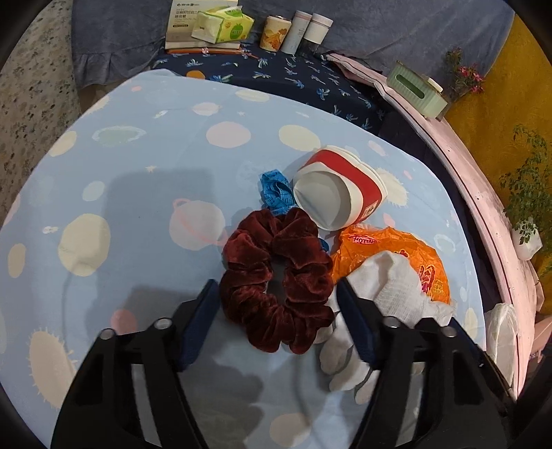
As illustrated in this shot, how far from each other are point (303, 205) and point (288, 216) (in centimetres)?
4.3

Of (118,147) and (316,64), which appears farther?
(316,64)

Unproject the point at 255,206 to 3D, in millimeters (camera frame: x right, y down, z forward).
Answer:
(-17, -15, 168)

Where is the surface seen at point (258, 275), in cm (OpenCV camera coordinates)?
(-1.0, 2.8, 11.5)

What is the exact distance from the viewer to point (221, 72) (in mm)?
348

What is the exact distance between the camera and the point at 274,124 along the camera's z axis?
237 mm

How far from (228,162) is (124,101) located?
0.206 meters

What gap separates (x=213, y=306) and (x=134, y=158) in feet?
0.513

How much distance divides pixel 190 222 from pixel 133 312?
0.076m

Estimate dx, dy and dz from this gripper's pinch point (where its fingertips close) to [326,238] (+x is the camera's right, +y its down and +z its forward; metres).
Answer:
(0.042, -0.023, 0.043)

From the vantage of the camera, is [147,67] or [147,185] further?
[147,67]

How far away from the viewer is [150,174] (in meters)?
0.155

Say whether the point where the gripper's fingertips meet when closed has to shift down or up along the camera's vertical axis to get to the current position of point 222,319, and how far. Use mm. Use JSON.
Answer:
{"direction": "down", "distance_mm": 24}

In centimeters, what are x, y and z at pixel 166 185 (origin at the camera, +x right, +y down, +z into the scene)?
(-9.0, -3.1, 15.5)

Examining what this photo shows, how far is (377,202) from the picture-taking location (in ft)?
0.584

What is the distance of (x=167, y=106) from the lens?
0.211 m

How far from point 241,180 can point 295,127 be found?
4.74 inches

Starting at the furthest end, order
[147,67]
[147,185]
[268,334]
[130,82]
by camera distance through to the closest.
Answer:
[147,67] > [130,82] > [147,185] > [268,334]

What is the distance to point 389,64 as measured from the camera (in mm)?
687

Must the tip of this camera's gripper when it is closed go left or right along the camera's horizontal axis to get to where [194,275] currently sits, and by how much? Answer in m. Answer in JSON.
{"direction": "left", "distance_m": 0.053}

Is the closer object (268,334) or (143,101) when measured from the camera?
(268,334)

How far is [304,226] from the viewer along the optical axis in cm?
11.9

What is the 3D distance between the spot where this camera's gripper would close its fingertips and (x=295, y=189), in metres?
0.071

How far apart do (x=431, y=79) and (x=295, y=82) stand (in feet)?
1.323

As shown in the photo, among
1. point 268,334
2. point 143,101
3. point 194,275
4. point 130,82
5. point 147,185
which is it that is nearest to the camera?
point 268,334

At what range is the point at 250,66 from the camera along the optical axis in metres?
0.403

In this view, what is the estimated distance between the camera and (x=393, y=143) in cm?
64.5
